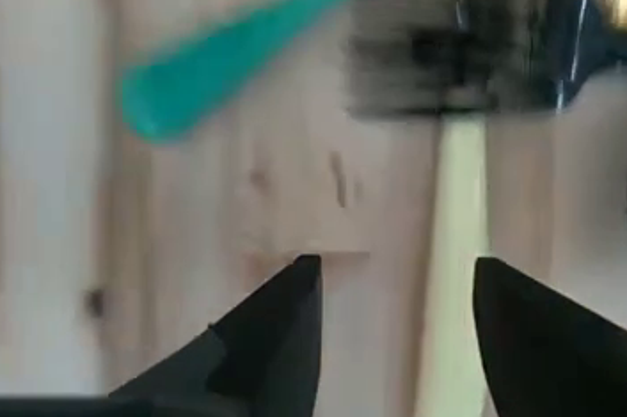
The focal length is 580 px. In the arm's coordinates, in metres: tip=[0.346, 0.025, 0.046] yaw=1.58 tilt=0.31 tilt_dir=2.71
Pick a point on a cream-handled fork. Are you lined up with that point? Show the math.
Cream-handled fork: pixel (452, 309)
Where the gripper would land: (357, 233)
Gap right in the image: about 0.029 m
Gap up in the image: about -0.022 m
Image right, in the arm's axes = (cos(yaw), sin(yaw)) = (cos(1.58), sin(1.58)) = (-0.009, 1.000)
Image up, in the arm's axes = (-sin(yaw), cos(yaw)) = (-1.000, -0.009)
Move = gap right * image right + gap up * image up = 0.029 * (-0.009, 1.000) + (-0.022) * (-1.000, -0.009) = (0.022, 0.029) m
Target = tip + move = (0.346, 0.025) + (0.022, 0.029) = (0.368, 0.054) m
Length of the move = sqrt(0.022^2 + 0.029^2) = 0.036 m
Lined up (within 0.02 m)? 0.036 >= 0.02, so no
